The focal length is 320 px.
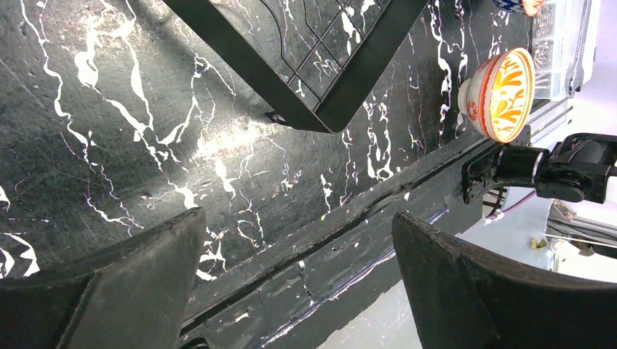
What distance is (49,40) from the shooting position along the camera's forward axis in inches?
7.18

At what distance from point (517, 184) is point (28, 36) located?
1.920 feet

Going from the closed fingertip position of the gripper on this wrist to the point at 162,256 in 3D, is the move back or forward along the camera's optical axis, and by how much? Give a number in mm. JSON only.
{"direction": "back", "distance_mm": 46}

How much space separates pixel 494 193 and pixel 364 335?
12.93 inches

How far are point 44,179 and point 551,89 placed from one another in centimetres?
66.8

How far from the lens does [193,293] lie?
26.8 cm

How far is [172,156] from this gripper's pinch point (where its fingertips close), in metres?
0.132

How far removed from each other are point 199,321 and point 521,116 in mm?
467

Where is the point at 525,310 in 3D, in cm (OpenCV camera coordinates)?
(4.4, 2.6, 6.1)

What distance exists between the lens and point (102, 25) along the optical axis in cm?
19.5

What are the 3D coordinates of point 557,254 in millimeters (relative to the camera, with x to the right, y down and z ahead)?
(640, 194, 780)

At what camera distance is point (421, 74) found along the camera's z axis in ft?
1.223

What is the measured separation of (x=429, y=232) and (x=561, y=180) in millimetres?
424

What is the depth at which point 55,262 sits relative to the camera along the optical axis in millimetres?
207

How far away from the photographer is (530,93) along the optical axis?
418 millimetres

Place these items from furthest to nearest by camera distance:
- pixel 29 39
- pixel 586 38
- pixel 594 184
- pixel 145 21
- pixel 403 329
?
pixel 586 38, pixel 403 329, pixel 594 184, pixel 145 21, pixel 29 39

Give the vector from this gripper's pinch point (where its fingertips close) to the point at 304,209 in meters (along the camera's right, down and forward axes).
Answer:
(0.004, 0.014, 0.166)

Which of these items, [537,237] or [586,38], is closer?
[586,38]

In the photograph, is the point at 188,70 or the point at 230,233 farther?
the point at 230,233

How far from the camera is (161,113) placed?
0.224 meters

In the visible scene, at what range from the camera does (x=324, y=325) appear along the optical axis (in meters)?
0.365

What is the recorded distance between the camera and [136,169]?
22.2 cm

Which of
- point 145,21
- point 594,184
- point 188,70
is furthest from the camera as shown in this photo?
point 594,184

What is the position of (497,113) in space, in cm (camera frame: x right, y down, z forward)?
(27.4, -9.1, 43.9)

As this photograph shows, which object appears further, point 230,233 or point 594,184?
point 594,184

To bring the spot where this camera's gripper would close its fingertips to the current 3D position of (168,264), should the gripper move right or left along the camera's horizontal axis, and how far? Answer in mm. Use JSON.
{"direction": "left", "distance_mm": 44}
